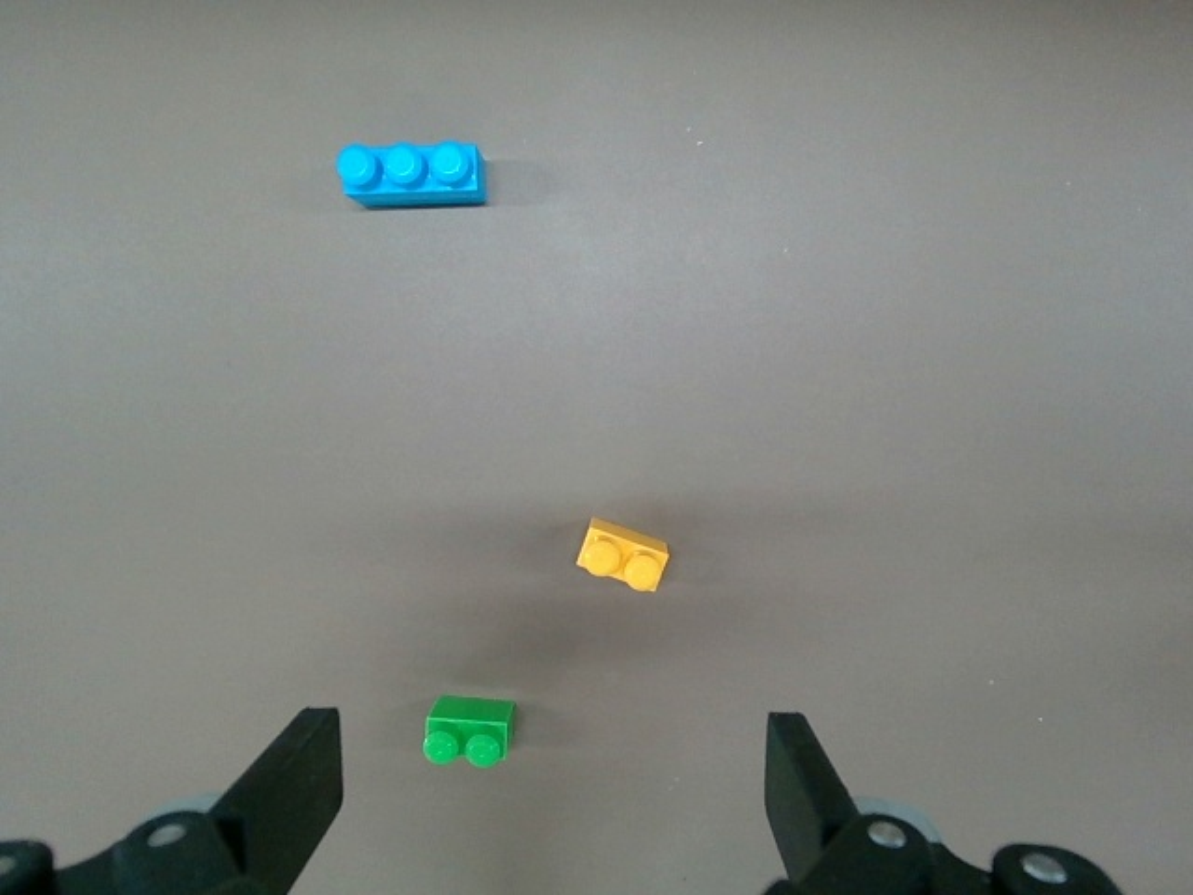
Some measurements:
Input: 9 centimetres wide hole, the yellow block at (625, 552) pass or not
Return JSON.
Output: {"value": true}
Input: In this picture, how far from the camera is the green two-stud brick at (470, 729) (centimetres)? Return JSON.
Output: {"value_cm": 54.7}
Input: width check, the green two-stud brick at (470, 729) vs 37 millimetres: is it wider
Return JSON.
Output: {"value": true}
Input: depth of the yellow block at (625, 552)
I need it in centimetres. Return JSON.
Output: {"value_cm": 52.6}
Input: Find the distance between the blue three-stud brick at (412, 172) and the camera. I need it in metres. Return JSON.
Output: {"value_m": 0.483}
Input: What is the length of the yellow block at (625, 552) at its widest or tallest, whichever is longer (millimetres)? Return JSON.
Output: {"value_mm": 63}
